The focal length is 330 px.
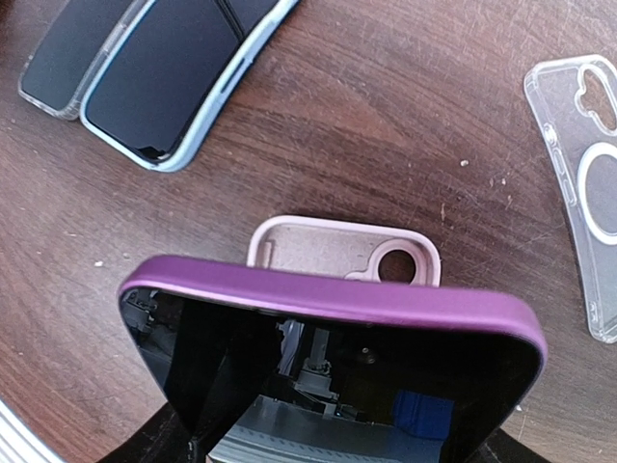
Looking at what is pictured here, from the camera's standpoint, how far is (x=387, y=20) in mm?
138

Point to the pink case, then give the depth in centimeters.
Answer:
(308, 241), 13.3 centimeters

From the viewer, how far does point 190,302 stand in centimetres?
4.3

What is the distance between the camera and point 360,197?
0.135 m

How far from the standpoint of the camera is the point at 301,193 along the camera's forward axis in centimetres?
13.7

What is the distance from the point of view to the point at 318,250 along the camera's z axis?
5.22 inches

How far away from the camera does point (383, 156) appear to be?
0.136m

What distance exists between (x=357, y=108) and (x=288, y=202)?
0.051m

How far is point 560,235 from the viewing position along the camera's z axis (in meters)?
0.129

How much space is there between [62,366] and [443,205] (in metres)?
0.222

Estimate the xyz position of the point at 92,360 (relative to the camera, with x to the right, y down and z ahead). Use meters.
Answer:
(-0.120, 0.071, 0.139)

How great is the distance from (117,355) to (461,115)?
205mm

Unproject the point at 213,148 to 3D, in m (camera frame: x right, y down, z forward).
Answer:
(-0.045, -0.036, 0.140)

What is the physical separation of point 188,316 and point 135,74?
0.470ft

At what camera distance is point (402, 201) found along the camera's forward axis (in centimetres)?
13.4
